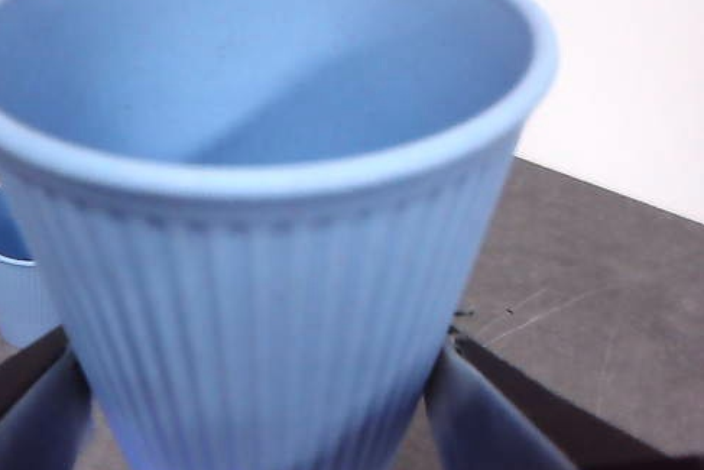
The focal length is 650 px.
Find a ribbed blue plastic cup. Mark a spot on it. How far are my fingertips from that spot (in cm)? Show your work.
Where the fingertips would meet: pixel (259, 331), depth ≈ 13.4 cm
Ribbed blue plastic cup: pixel (250, 135), depth ≈ 12.7 cm
Forward = object depth - fingertip depth = 12.7 - 13.4 = -0.7 cm
Right of the fingertips ≈ -0.2 cm
Down from the fingertips ≈ -4.0 cm
Distance = sqrt(forward^2 + right^2 + down^2) = sqrt((-0.7)^2 + (-0.2)^2 + (-4.0)^2) = 4.1 cm
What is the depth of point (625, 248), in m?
0.734
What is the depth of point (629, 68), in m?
0.727
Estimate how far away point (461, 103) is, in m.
0.098
